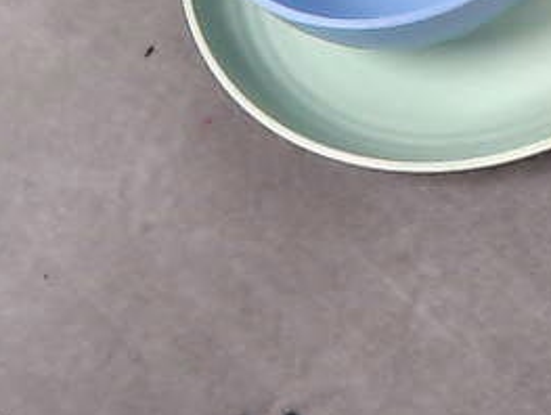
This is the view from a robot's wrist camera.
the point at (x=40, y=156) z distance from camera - 38 cm
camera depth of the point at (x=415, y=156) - 31 cm
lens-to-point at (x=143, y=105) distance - 37 cm
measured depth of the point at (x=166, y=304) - 34 cm
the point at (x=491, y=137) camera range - 31 cm
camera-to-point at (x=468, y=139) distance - 31 cm
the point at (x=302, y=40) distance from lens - 35 cm
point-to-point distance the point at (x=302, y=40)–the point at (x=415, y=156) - 7 cm
